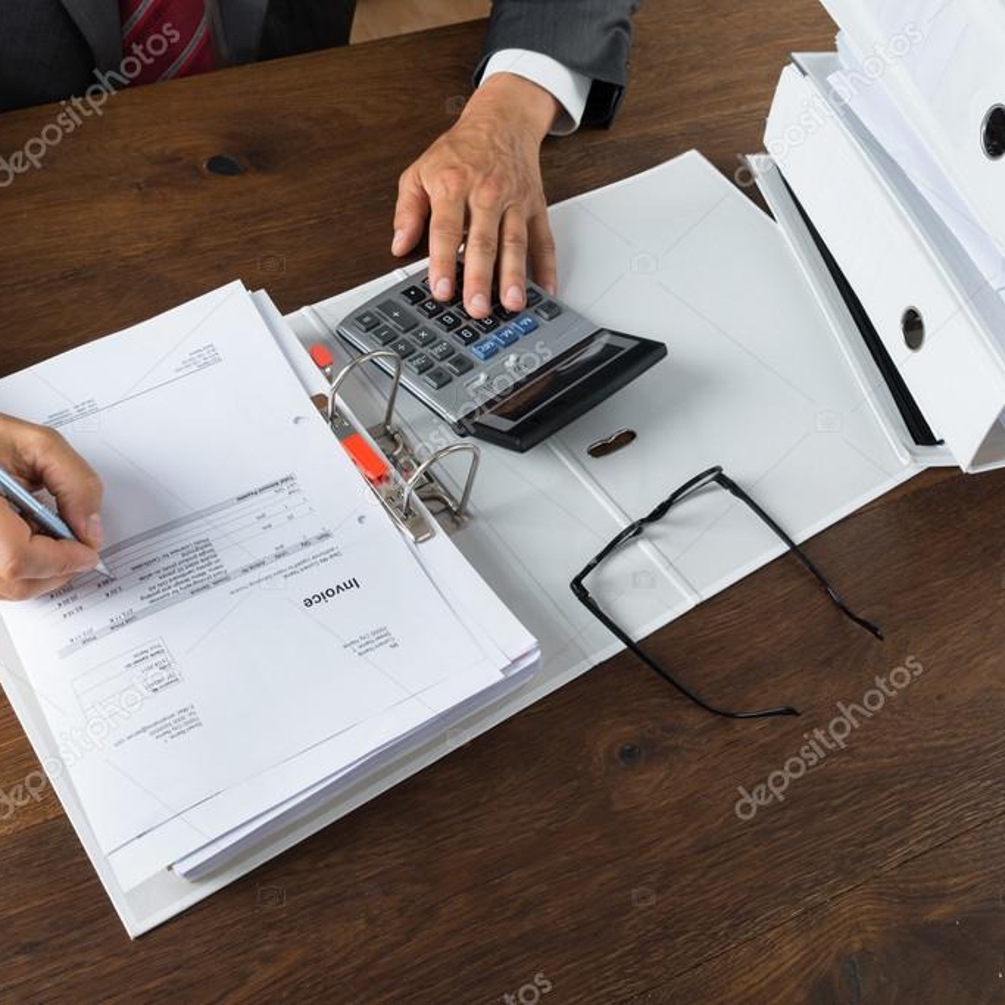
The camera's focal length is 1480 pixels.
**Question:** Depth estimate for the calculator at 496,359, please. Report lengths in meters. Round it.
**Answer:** Maybe 0.82 m.

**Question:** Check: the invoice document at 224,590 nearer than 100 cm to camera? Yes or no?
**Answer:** yes

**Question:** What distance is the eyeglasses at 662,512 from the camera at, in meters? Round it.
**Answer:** 0.79 m from the camera.

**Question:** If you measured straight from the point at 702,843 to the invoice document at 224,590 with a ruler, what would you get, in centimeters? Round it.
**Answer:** Approximately 26 cm.

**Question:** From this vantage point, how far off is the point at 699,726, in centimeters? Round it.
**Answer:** Estimated at 73 cm.

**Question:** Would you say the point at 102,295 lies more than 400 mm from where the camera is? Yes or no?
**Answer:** yes

